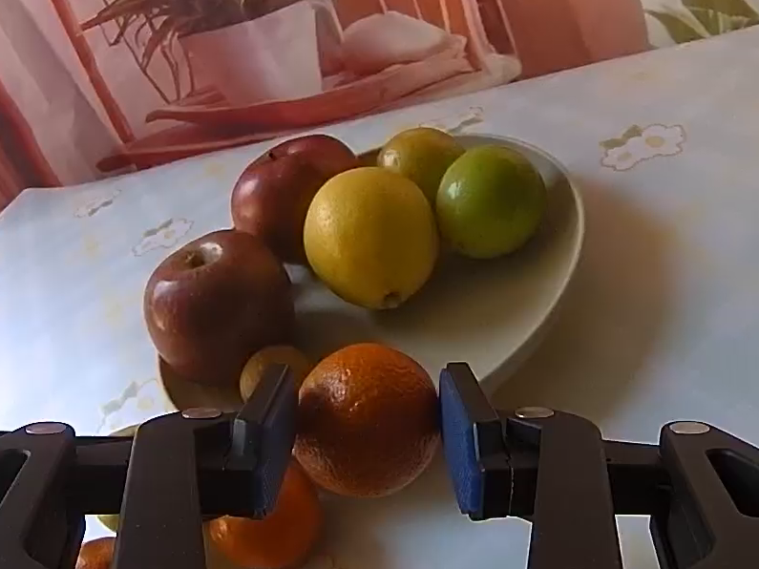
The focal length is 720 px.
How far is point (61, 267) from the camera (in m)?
0.50
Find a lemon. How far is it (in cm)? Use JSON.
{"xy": [371, 239], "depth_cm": 28.4}
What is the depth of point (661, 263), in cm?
27.3
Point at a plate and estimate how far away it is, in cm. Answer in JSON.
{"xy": [483, 312], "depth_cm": 28.8}
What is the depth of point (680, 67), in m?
0.39
